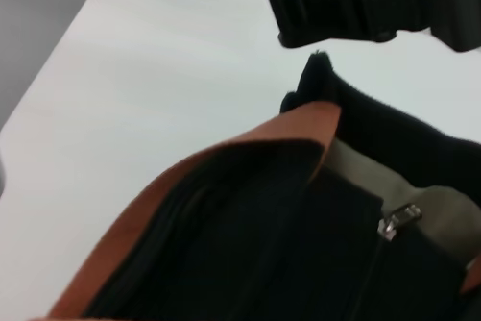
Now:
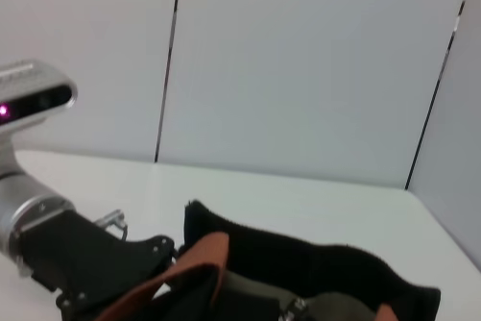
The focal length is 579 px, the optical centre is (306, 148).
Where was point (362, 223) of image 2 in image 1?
[476, 98]
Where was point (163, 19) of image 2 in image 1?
out of view
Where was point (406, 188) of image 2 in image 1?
out of view
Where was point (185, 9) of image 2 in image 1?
out of view
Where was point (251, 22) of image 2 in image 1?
out of view
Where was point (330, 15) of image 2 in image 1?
out of view
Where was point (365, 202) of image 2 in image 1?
out of view
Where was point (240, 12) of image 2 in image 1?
out of view
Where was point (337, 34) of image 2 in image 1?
out of view
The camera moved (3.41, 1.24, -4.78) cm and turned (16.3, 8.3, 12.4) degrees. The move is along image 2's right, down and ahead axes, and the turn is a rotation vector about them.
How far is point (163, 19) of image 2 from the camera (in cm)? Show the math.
Same point in image 1: out of view, so can't triangulate
Depth by eye ≈ 76.7 cm
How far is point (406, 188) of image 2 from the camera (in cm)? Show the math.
Same point in image 1: out of view, so can't triangulate
Depth by eye ≈ 95.5 cm
